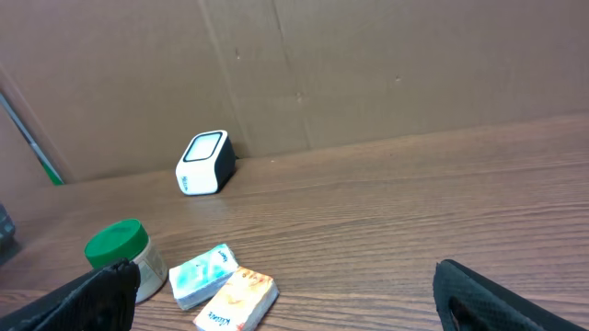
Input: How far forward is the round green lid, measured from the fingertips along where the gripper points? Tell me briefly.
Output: About 20.0 centimetres.
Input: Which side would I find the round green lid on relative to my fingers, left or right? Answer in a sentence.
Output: For the round green lid, it's left.
